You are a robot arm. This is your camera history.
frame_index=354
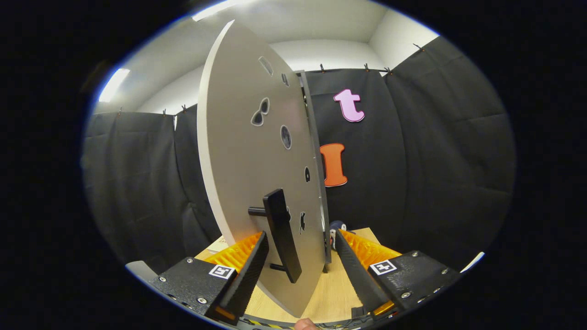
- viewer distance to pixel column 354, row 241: 11.6 cm
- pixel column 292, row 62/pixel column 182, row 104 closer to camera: pixel column 292, row 62
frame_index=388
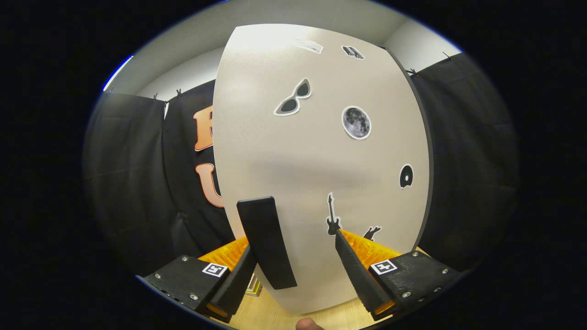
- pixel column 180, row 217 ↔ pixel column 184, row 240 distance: 17.6 cm
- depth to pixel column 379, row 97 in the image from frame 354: 79.3 cm
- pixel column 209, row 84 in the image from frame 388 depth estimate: 68.8 cm
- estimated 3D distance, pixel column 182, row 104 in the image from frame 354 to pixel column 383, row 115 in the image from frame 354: 182.5 cm
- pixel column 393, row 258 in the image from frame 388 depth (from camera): 6.7 cm
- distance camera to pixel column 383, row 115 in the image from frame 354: 80.1 cm
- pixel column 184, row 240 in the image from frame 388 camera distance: 64.5 cm
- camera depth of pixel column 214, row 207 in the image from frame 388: 72.2 cm
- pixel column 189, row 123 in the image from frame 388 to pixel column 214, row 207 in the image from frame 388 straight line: 61.4 cm
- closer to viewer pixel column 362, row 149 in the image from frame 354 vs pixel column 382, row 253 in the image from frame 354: pixel column 382, row 253 in the image from frame 354
